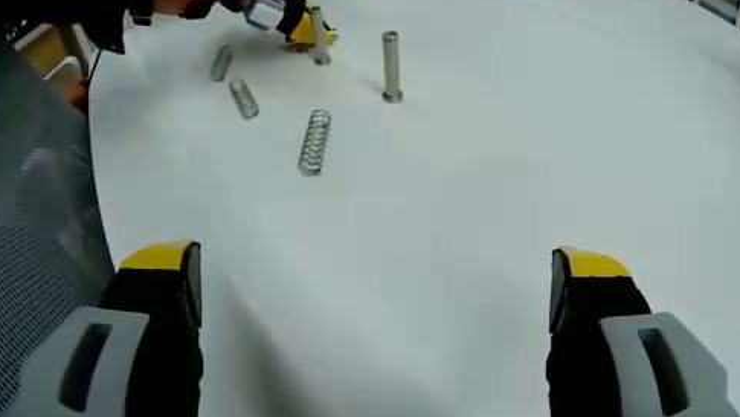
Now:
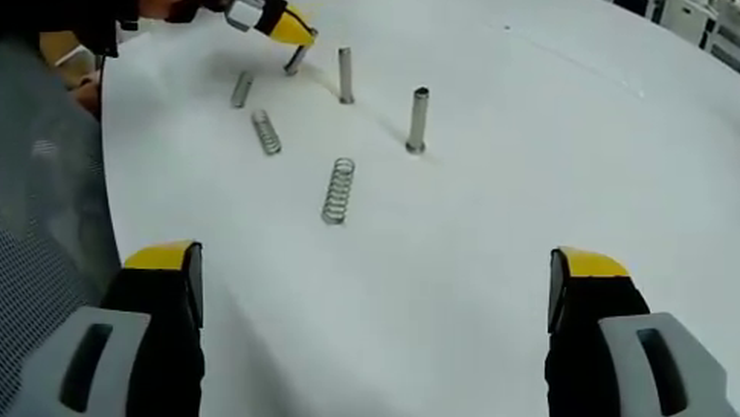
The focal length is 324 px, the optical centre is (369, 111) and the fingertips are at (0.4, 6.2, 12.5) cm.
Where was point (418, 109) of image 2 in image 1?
[389, 53]
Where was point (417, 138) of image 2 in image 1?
[393, 86]
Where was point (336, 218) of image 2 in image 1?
[313, 169]
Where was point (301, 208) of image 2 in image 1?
[278, 164]
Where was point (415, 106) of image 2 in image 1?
[386, 50]
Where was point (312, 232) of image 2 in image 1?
[289, 187]
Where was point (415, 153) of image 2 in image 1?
[393, 102]
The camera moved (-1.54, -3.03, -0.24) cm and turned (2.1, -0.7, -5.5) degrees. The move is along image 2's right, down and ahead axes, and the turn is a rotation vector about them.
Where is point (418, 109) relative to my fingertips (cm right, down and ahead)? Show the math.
In image 1: (389, 53)
Lens distortion: small
Corrected for the turn = (389, 53) rotated by (-2.1, 0.7, 5.5) degrees = (398, 67)
Disparity in y = 67 - 109 = -42 px
Pixels from centre = 67 - 111 = -44 px
Depth = (focal length × move down - pixels from centre × move ahead) / disparity = (324 × (-3.03) - (-44) × (-0.24)) / (-42) = (-981.72 - 10.56) / (-42) = -992.28 / (-42) = 23.6 cm
Right of the camera = (x - centre x) × depth / focal length = (418 - 369) × 23.6 / 324 = 3.6 cm
Down from the camera = (y - centre y) × depth / focal length = (109 - 111) × 23.6 / 324 = -0.1 cm
From the fingertips = (right, down, depth) - fingertips = (3.6, -0.1, 23.6) - (0.4, 6.2, 12.5) = (3.2, -6.3, 11.1) cm
Between the fingers? no
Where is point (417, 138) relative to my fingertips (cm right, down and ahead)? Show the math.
In image 1: (393, 86)
Lens distortion: small
Corrected for the turn = (393, 86) rotated by (-2.1, 0.7, 5.5) degrees = (399, 100)
Disparity in y = 100 - 138 = -38 px
Pixels from centre = 100 - 111 = -11 px
Depth = (focal length × move down - pixels from centre × move ahead) / disparity = (324 × (-3.03) - (-11) × (-0.24)) / (-38) = (-981.72 - 2.64) / (-38) = -984.36 / (-38) = 25.9 cm
Right of the camera = (x - centre x) × depth / focal length = (417 - 369) × 25.9 / 324 = 3.8 cm
Down from the camera = (y - centre y) × depth / focal length = (138 - 111) × 25.9 / 324 = 2.2 cm
From the fingertips = (right, down, depth) - fingertips = (3.8, 2.2, 25.9) - (0.4, 6.2, 12.5) = (3.4, -4.0, 13.4) cm
Between the fingers? no
